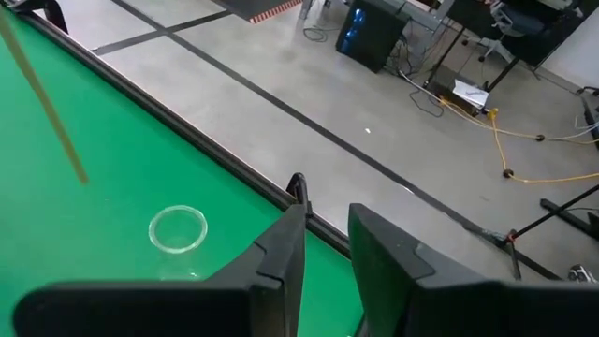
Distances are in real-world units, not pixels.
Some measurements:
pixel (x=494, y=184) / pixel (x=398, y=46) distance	1.45 metres
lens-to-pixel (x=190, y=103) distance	1.79 metres
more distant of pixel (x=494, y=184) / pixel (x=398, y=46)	pixel (x=398, y=46)
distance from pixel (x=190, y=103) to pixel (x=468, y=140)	2.08 metres
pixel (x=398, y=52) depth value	2.77 metres
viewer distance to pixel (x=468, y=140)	2.39 metres
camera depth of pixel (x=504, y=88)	3.28 metres
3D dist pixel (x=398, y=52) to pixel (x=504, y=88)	1.45 metres
